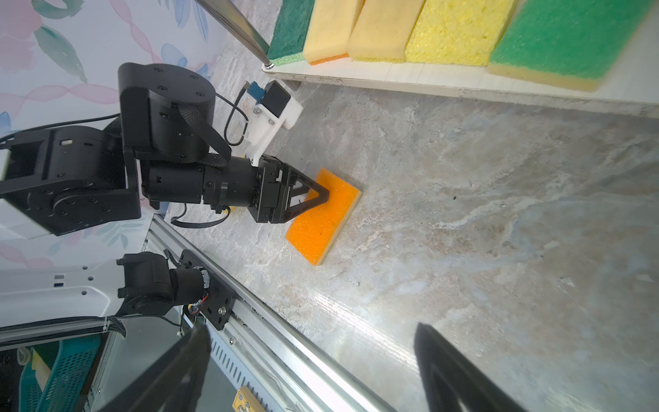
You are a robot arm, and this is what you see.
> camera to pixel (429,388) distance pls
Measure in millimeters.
83 mm
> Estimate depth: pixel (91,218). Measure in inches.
7.9 in
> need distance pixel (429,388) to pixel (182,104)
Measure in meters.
0.218 m
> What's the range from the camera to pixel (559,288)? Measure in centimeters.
20.1 cm
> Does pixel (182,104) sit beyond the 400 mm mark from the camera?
No
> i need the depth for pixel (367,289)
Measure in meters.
0.292 m
